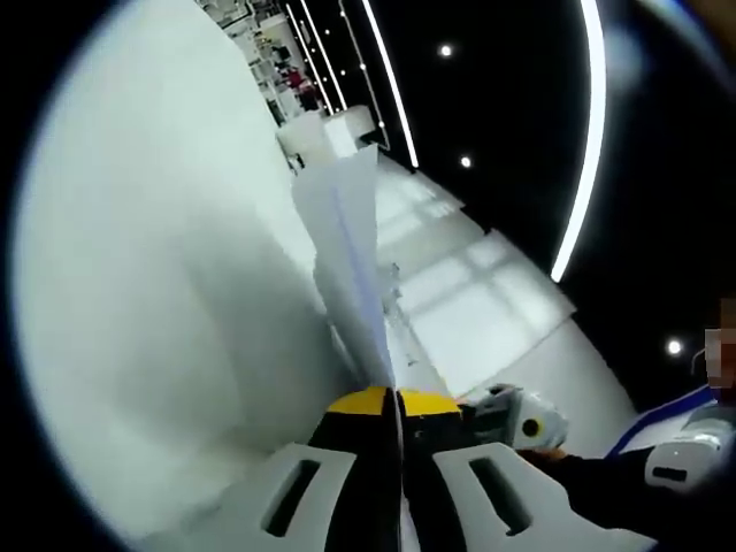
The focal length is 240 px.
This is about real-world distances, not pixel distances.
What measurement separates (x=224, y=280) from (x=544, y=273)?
337.3 cm

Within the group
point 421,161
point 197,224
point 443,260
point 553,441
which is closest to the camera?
point 197,224

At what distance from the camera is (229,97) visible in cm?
21.7

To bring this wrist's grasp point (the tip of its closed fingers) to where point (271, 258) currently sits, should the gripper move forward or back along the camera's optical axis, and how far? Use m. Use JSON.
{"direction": "forward", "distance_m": 0.065}

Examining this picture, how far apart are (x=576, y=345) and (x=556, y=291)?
760 mm

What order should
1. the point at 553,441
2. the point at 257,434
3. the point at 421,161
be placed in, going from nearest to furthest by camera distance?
1. the point at 257,434
2. the point at 553,441
3. the point at 421,161

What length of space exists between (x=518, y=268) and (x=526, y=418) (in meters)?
3.092

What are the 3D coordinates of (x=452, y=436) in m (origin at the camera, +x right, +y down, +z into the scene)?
(0.022, 0.054, 0.066)

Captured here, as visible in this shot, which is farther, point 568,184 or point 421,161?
point 421,161

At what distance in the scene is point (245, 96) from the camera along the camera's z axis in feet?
1.097

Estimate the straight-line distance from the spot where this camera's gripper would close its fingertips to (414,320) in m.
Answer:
2.739

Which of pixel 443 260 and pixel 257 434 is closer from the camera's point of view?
pixel 257 434

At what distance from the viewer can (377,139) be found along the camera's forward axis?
5.610 m

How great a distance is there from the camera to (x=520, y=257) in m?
2.962

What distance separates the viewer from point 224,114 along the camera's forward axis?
0.184 meters

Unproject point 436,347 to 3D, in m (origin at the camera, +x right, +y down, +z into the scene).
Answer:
(0.528, 0.784, 2.543)

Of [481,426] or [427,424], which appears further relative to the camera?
[481,426]

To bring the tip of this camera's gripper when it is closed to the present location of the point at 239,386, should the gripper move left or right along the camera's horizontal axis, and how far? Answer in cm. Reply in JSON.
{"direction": "left", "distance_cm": 5.8}

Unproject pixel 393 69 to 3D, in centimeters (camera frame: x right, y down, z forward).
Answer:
(9.1, -324.9, 278.9)

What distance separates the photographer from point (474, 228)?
345.3 centimetres

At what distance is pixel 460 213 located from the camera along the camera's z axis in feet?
12.231

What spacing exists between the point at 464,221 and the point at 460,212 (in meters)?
0.240

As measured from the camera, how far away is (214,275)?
0.098 metres

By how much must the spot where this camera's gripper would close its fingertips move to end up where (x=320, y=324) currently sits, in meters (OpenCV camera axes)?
(-0.065, -0.002, 0.109)

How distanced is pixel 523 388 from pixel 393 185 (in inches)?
162.00

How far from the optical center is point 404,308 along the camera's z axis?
9.615ft

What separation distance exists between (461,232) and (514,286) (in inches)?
45.82
